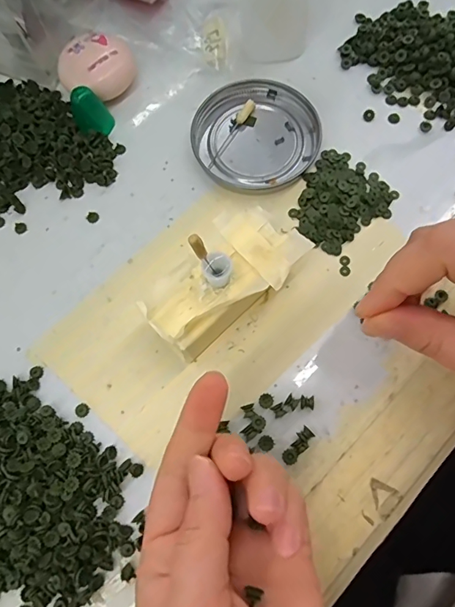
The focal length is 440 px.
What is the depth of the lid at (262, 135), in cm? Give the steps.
Edges: (190, 136), (322, 136)
True size: about 8.4 cm
Size in pixels = 322 - 190 = 132 px
Depth = focal length * true size / size in pixels = 440 * 8.4 / 132 = 28.0 cm
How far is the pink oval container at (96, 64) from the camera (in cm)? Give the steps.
Edges: (57, 67), (136, 67)
True size: about 5.2 cm
Size in pixels = 136 - 57 = 79 px
Depth = focal length * true size / size in pixels = 440 * 5.2 / 79 = 29.0 cm
